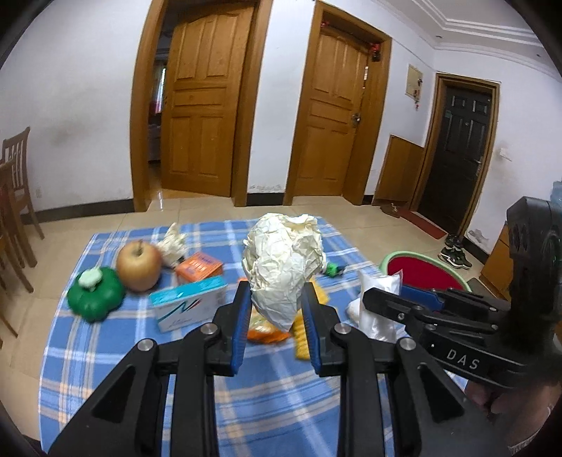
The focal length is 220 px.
Input: Is the surface at (190, 390) or is the surface at (281, 163) the farther one from the camera?
Output: The surface at (281, 163).
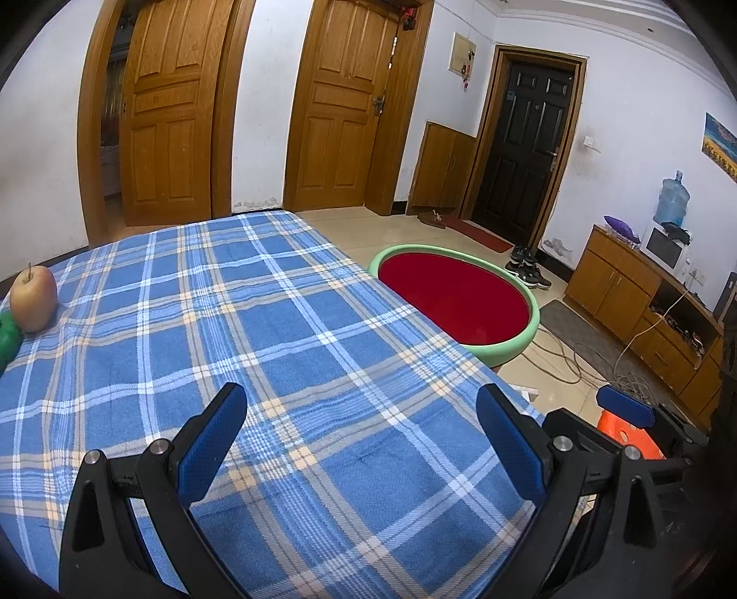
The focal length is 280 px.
Input: Is the surface at (578, 133) or is the surface at (238, 477) the farther one from the camera?
Output: The surface at (578, 133).
